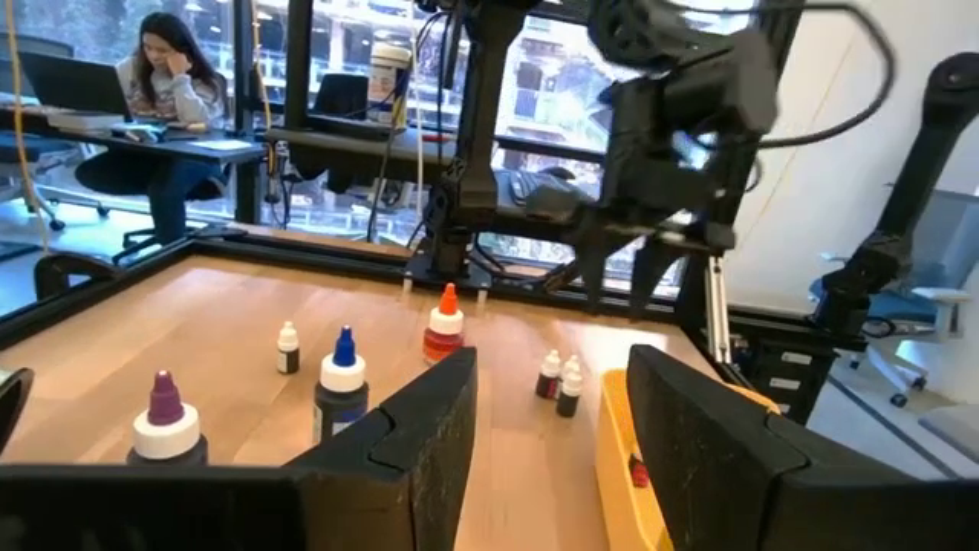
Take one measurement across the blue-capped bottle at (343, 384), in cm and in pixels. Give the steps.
Physical size ≈ 3.2 cm
Edge pixels: (317, 384), (367, 384)
Size in pixels = 367 − 317 = 50 px
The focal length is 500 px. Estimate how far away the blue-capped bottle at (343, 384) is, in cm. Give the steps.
Depth = focal length × physical size ÷ size in pixels = 500 × 3.2 ÷ 50 = 32.0 cm
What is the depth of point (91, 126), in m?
1.74
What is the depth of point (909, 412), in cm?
232.5
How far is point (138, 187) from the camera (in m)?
2.24
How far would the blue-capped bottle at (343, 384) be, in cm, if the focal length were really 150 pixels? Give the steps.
Depth = focal length × physical size ÷ size in pixels = 150 × 3.2 ÷ 50 = 9.6 cm
